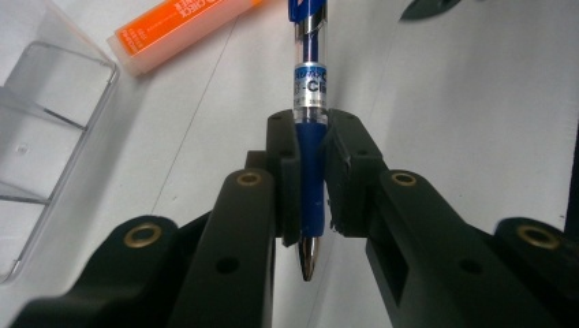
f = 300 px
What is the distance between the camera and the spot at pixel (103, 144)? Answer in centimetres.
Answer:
16.0 cm
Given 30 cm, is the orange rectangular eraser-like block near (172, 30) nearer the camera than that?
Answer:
yes
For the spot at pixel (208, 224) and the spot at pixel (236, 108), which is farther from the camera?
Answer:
the spot at pixel (236, 108)
